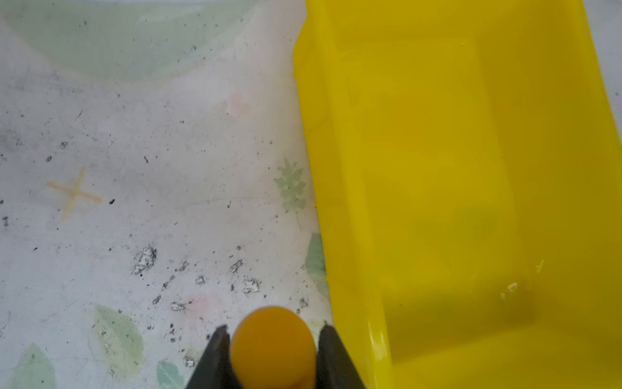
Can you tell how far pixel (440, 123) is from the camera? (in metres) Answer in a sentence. That's 0.260 m.
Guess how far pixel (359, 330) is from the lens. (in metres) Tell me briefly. Somewhere near 0.169 m.
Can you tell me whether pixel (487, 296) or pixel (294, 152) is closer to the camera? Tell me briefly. Closer: pixel (294, 152)
